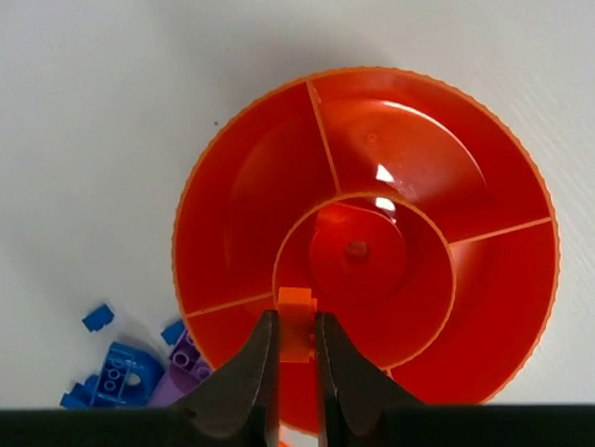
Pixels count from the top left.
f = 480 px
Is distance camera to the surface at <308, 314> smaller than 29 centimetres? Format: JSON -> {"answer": true}
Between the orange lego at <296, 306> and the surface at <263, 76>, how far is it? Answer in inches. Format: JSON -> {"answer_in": 6.5}
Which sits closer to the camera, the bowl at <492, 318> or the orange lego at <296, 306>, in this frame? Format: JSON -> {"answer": "orange lego"}
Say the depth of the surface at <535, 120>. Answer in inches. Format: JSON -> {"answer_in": 10.2}
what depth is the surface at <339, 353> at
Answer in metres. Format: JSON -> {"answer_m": 0.103}
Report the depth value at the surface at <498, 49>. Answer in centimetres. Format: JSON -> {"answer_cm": 25.7}
